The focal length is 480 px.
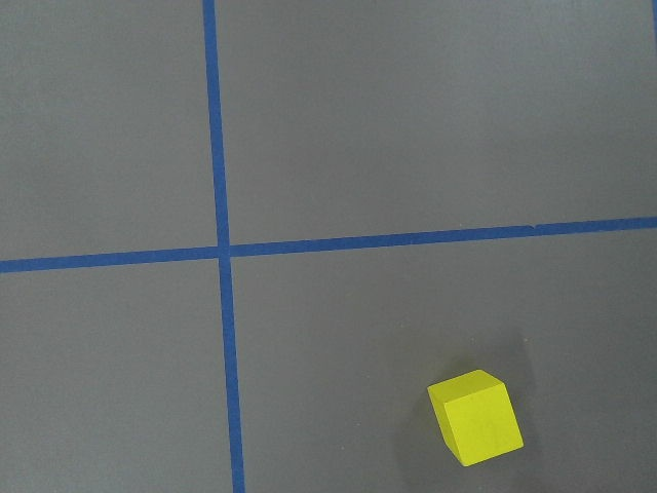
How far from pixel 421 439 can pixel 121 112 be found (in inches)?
14.65

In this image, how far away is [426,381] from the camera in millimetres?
406

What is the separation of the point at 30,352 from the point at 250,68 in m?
0.30

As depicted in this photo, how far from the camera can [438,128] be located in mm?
411

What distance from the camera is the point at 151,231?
395 mm

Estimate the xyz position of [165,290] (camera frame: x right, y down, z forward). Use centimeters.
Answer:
(-13.5, 3.4, 39.5)

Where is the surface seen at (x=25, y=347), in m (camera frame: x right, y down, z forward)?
(-0.247, 0.081, 0.387)

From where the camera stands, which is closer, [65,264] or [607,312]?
[65,264]

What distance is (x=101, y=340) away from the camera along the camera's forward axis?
1.281 ft

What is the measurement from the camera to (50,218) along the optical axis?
1.281 feet

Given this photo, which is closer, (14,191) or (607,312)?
(14,191)

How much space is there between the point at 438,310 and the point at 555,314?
0.339 feet

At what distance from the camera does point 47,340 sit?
0.39 meters

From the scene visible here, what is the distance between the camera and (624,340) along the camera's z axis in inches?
16.39

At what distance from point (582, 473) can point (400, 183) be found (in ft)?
0.98

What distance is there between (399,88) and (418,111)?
0.03 metres

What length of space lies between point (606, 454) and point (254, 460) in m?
0.30

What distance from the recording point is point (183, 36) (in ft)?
1.31

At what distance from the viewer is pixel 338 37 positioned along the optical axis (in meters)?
0.41

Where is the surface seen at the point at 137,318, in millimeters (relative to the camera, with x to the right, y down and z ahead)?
(-158, 58, 393)
